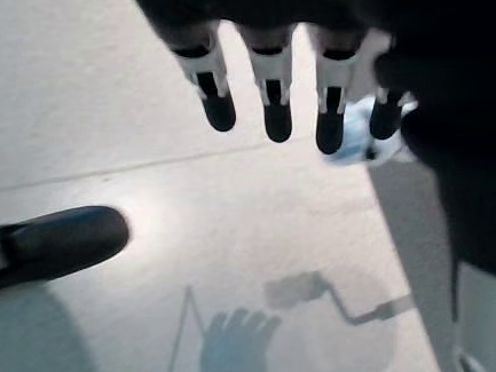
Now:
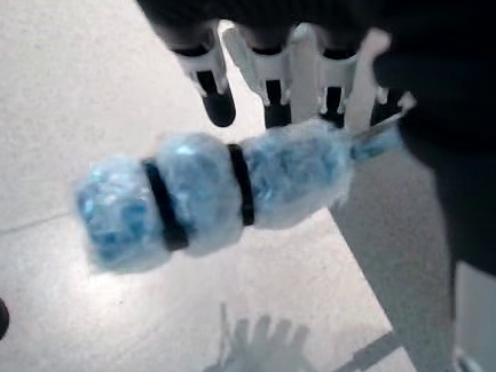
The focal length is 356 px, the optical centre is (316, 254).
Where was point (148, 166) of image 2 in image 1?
moved
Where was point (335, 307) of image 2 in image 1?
[367, 267]
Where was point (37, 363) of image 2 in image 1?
[143, 272]
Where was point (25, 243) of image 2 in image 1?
[137, 178]
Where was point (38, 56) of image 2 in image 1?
hidden
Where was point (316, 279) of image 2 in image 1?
[355, 243]
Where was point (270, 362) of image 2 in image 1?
[313, 301]
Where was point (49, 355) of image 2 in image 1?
[152, 267]
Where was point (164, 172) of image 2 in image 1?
moved
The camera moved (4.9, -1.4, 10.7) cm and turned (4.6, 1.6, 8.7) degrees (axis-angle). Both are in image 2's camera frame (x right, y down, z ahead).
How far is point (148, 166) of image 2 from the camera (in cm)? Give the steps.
Same point in image 1: it moved, so can't triangulate
Depth ≈ 10.6 cm
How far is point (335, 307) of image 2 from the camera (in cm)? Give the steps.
Same point in image 1: (367, 267)
Lens distortion: small
With the camera's turn undone = (367, 267) rotated by (-4.6, -1.6, -8.7) degrees = (361, 288)
Disparity in x = 361 - 335 = 26 px
Pixels from centre = 361 - 316 = 45 px
Depth = (focal length · move right - pixels from centre · move ahead) / disparity = (356 · 4.9 - 45 · 10.7) / 26 = (1744.4 - 481.5) / 26 = 1262.9 / 26 = 48.6 cm
